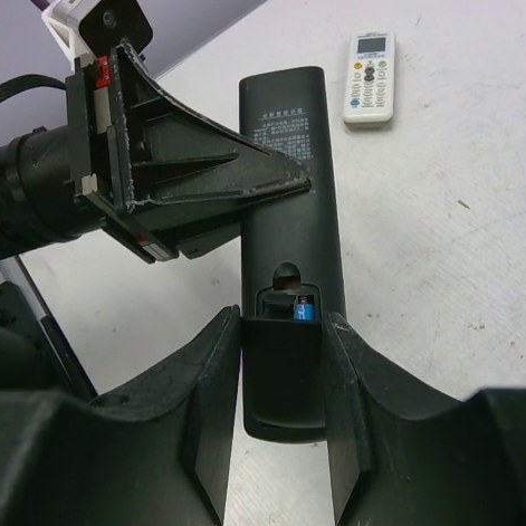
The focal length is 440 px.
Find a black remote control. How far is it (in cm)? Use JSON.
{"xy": [293, 278], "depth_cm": 19.1}
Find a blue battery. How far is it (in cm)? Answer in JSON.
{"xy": [305, 312], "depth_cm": 18.3}
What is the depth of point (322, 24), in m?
0.535
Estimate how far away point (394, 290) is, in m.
0.362
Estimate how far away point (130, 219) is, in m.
0.194
